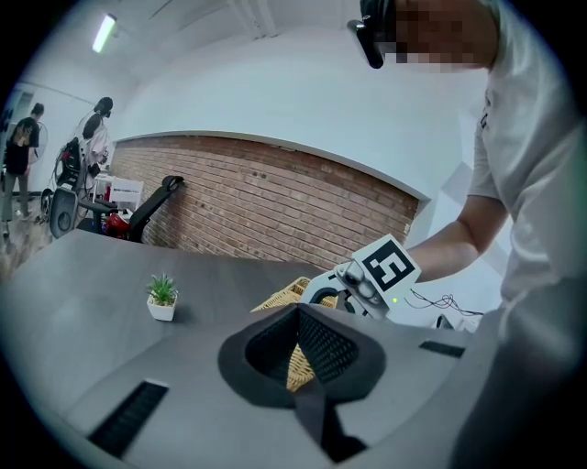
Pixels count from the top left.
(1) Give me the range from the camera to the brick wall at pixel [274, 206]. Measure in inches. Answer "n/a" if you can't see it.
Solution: Maybe 36.0 inches.
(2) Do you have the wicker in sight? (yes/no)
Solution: Yes.
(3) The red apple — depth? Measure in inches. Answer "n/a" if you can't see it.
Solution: n/a
